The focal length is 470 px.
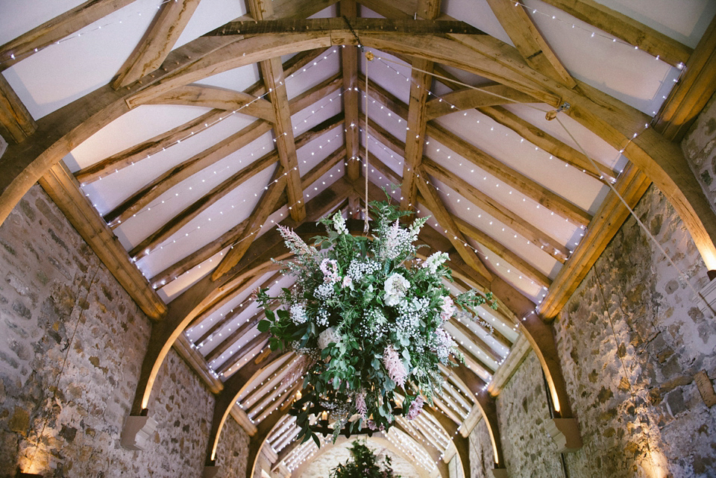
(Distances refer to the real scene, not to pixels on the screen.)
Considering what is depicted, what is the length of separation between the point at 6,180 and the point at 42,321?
124 cm

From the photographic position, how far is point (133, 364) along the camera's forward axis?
461 cm

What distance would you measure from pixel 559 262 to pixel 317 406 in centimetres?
329

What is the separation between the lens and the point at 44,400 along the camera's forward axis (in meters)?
3.30

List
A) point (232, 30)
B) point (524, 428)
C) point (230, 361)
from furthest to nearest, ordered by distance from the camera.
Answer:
point (230, 361)
point (524, 428)
point (232, 30)

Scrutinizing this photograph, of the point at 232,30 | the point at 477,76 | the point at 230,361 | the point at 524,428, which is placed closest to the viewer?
the point at 232,30

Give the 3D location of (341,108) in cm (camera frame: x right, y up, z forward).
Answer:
(-20, 153, 548)

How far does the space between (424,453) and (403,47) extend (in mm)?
11069

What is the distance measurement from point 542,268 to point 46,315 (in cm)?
440

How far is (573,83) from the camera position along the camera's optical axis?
3.02m

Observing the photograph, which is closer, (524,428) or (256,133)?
(256,133)

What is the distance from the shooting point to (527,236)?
4.51 meters

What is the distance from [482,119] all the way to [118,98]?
9.41 ft

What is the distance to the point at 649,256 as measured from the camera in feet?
10.6

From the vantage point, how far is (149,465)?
4.96m

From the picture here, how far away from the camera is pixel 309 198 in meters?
6.22

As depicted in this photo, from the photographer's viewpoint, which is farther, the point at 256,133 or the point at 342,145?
the point at 342,145

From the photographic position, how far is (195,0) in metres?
2.86

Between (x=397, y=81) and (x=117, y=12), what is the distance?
2.63 metres

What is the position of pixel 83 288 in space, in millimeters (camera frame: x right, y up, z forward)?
(-2242, -403, 3828)

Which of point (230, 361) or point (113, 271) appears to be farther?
point (230, 361)

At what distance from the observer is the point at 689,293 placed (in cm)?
280

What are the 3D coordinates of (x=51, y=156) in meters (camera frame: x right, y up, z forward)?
(-1.76, 0.47, 2.69)
